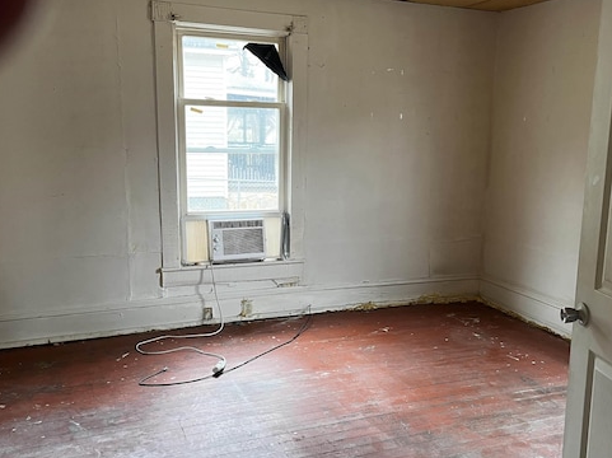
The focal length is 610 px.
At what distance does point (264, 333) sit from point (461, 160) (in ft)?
7.59

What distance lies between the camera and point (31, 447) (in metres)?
2.92

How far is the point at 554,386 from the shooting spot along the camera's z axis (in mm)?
3627

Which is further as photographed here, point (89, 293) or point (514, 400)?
point (89, 293)

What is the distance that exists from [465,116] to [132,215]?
9.50ft

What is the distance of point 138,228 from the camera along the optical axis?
14.7 feet

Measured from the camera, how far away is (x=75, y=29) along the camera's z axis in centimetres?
417

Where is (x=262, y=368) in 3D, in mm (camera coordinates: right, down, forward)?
(-275, 892, 3910)

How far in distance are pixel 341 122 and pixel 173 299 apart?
1.90 meters

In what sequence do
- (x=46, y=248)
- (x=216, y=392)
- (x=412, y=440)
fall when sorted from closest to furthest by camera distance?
(x=412, y=440) → (x=216, y=392) → (x=46, y=248)

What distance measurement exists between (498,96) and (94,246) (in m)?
3.52

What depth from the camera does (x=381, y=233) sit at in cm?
520

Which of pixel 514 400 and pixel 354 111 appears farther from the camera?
pixel 354 111

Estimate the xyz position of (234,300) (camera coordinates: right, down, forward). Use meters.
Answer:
(-0.55, 0.56, 4.81)

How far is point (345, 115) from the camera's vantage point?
194 inches

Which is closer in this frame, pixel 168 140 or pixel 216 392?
pixel 216 392

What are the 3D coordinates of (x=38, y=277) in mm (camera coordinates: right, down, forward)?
(-1818, 338, 4279)

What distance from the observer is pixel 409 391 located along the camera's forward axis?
11.6ft

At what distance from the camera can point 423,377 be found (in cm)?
376

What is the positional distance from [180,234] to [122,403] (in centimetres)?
153

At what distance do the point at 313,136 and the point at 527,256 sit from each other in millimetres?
2019

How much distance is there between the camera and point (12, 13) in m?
4.00

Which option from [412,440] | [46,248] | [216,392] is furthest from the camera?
[46,248]
